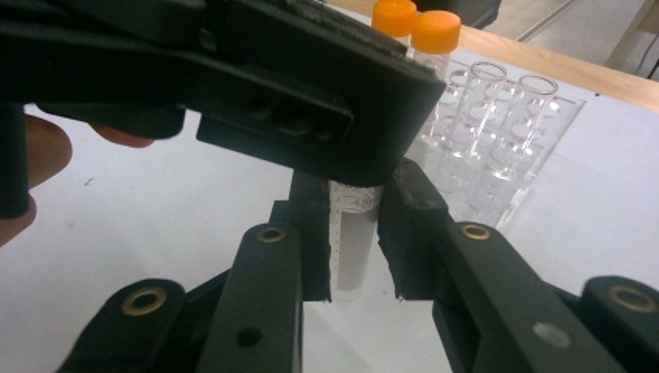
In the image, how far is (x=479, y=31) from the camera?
0.445m

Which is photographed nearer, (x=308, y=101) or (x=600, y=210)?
(x=308, y=101)

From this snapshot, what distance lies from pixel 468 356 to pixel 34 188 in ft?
1.031

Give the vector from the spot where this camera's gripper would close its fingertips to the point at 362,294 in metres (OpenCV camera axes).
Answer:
(0.010, 0.055, 0.080)

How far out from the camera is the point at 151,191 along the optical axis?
9.84 inches

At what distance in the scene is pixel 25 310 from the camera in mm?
192

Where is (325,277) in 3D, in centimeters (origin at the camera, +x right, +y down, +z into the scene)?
(-0.1, 2.5, 9.4)

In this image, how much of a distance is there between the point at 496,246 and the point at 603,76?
41.0cm

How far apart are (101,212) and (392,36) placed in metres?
0.225

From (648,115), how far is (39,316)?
46.6 cm

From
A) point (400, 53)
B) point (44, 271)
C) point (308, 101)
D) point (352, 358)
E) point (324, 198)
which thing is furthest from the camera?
point (44, 271)

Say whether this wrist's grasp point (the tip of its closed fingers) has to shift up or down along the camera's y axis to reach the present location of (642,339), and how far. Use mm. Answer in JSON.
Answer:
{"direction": "down", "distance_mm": 20}

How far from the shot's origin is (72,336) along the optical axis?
0.181 metres

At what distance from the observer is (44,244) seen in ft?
0.726

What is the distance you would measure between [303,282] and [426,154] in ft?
0.398

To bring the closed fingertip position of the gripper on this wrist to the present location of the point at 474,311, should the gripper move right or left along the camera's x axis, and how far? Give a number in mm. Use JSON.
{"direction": "right", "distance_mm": 21}

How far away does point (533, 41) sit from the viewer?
1.822 m

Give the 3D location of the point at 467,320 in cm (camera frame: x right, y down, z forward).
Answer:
(3.4, 3.3, 8.2)

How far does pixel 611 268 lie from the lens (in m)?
0.198

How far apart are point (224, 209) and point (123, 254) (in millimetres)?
68

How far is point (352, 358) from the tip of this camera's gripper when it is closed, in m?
0.099

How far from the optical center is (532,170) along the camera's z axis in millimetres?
158

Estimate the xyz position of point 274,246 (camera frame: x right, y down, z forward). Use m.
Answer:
(-0.013, 0.014, 0.080)

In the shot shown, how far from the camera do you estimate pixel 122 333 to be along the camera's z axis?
59mm

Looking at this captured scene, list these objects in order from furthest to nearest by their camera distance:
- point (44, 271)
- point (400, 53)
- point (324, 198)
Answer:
point (44, 271)
point (324, 198)
point (400, 53)

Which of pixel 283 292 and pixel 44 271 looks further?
pixel 44 271

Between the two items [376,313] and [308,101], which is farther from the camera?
[376,313]
